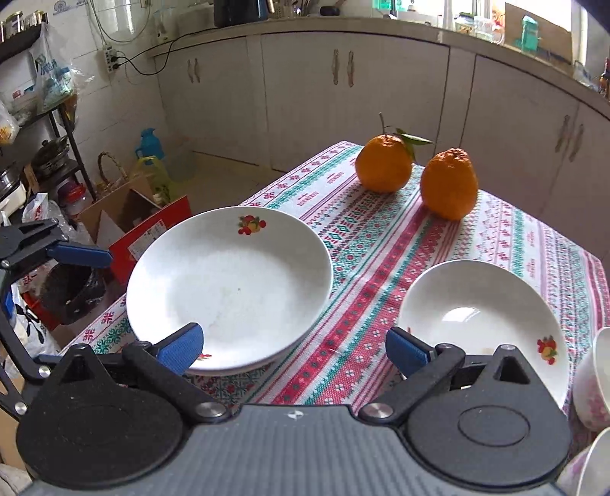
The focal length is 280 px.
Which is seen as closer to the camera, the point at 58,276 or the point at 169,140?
the point at 58,276

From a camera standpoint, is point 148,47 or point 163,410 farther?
point 148,47

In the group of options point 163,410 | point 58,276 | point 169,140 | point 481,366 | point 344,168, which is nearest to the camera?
point 163,410

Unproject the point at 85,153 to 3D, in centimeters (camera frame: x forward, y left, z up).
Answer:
(122.0, 121.2, 62.3)

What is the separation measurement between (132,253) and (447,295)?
78.5cm

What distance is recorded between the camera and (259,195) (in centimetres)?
38.9

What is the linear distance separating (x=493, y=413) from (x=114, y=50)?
1.869m

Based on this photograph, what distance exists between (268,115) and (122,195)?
2.426 ft

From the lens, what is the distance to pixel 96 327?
0.782ft

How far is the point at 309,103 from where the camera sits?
1.045m

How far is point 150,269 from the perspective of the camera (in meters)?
0.251

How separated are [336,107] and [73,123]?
45.55 inches

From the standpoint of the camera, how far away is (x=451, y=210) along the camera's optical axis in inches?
12.56

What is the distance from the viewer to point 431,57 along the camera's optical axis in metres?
0.666

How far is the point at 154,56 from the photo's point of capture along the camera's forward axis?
1.242m

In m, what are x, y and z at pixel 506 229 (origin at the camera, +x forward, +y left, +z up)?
(0.333, -0.312, 0.048)

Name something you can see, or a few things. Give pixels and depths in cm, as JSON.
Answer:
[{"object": "small plate", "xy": [477, 309], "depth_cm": 24.3}]

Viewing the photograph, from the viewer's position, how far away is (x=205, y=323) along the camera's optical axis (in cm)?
23.9
